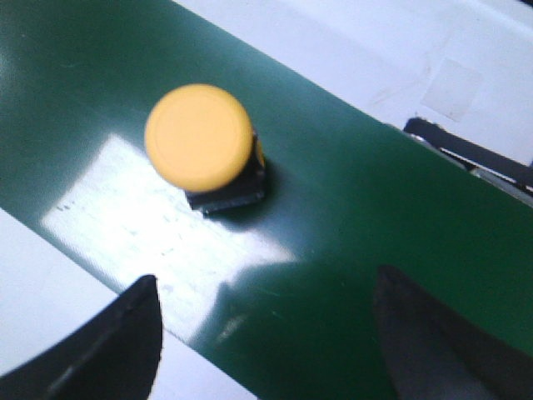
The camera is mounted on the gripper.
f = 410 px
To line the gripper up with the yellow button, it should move 2.6 cm to the left and 3.8 cm up.
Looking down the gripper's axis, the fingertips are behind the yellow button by 4.0 cm.
